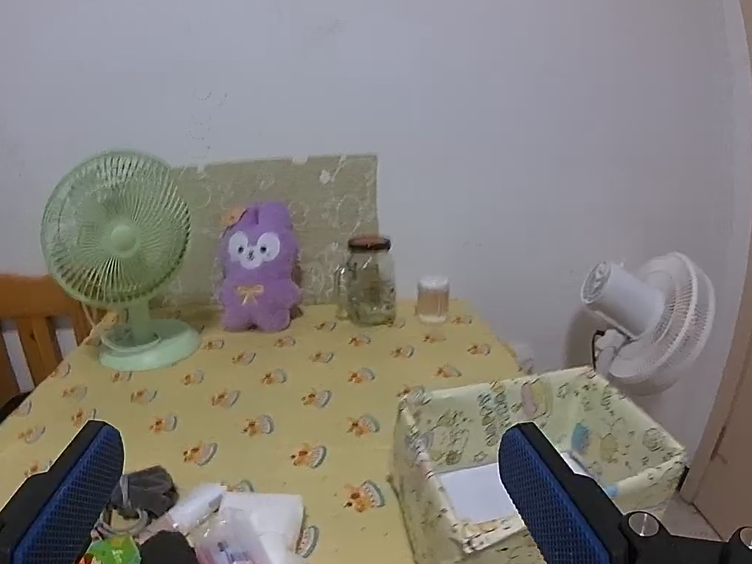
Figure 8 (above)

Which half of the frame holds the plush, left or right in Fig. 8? Left
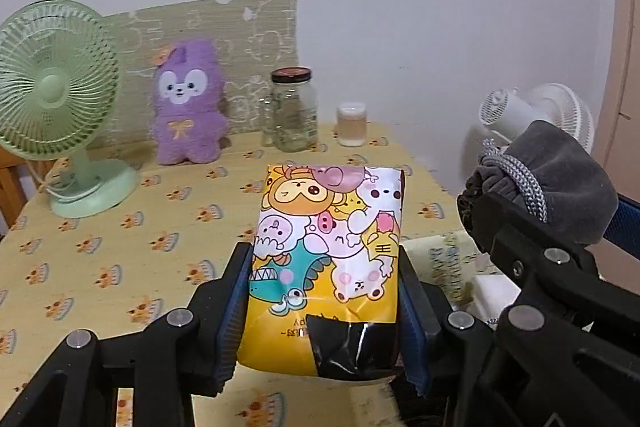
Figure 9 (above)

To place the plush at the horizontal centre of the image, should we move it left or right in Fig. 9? Right
